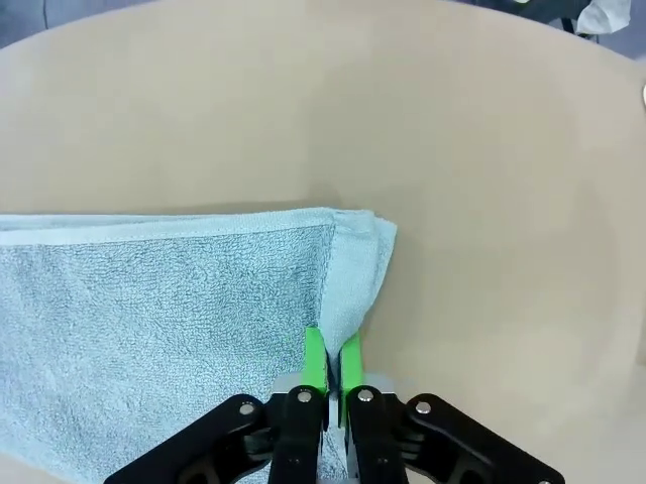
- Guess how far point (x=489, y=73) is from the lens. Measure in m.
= 0.141
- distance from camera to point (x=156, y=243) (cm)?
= 14.8
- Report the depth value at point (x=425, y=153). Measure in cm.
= 14.6
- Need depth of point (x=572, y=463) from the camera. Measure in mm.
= 180
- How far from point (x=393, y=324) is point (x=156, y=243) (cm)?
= 11.0
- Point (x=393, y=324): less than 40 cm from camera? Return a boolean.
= True
